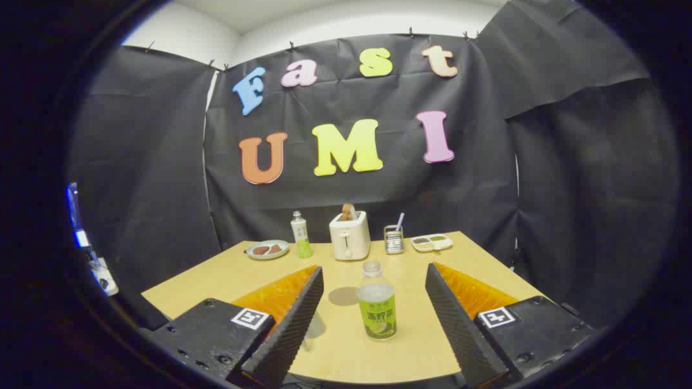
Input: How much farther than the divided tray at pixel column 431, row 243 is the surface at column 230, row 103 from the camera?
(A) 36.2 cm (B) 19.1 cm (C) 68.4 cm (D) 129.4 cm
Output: A
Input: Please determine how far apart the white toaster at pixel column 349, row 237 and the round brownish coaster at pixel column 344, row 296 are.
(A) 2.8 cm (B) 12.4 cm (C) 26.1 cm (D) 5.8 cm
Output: C
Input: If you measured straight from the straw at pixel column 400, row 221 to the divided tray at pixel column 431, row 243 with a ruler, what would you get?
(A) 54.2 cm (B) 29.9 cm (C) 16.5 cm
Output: C
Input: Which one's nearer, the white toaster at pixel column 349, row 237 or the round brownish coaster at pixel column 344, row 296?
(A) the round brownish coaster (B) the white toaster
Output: A
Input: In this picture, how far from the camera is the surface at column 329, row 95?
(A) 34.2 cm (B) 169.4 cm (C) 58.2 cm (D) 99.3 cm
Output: D
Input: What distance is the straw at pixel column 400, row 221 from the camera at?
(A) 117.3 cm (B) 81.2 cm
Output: B
